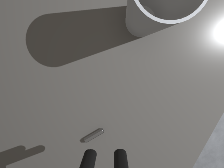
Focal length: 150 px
Query: Tell me the distance from the camera to the cup near <160, 9>. (Unit: m)
Result: 0.206
Query: Distance, pixel <155, 53> to the cup near <160, 9>, in m?
Result: 0.062
Query: I'd like to know the distance between pixel <105, 7> and pixel <171, 43>. (Unit: m)
Result: 0.119
Query: Say the depth of pixel <105, 7>. (Unit: m)
Result: 0.225
